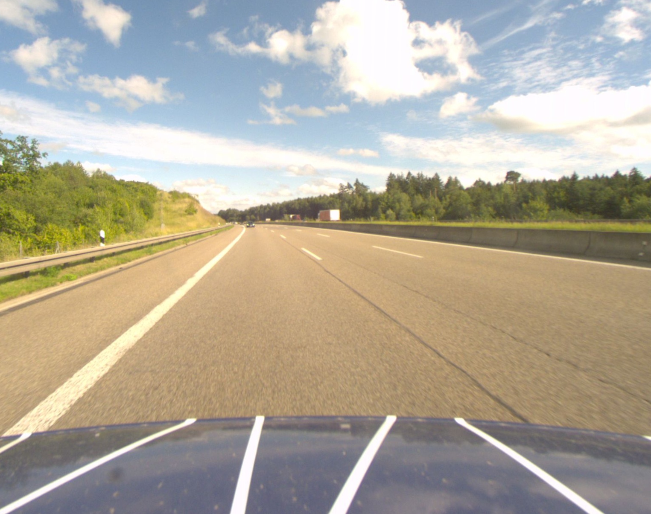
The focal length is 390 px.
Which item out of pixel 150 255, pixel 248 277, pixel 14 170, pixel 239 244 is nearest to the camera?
pixel 248 277

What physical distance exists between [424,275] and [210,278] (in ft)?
19.5

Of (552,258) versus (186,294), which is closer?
(186,294)

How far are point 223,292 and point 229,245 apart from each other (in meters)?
16.4

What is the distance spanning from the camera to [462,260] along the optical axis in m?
14.6

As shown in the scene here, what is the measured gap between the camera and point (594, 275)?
11.0 meters

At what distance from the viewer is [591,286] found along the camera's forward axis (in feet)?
30.8

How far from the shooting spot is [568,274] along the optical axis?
36.4 ft

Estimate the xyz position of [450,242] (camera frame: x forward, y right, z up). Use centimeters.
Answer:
(2283, 653, 86)

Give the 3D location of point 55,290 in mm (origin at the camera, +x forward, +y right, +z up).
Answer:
(8798, -6764, -878)

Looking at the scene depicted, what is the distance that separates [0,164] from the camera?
34.7 metres

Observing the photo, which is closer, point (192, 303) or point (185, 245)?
point (192, 303)

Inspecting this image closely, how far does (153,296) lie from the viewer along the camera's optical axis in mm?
8342

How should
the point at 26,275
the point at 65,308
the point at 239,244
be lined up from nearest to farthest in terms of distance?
the point at 65,308, the point at 26,275, the point at 239,244

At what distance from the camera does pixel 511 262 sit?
13.8 metres

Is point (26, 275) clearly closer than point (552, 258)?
Yes

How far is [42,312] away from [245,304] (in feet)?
13.1

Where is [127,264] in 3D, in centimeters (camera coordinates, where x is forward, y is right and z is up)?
(1410, -775, -31)

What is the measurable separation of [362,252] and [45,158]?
41891 millimetres

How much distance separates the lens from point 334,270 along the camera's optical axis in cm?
1241

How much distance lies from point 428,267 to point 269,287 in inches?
223

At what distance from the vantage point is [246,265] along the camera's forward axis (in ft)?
45.8

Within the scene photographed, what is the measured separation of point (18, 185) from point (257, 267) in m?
37.4
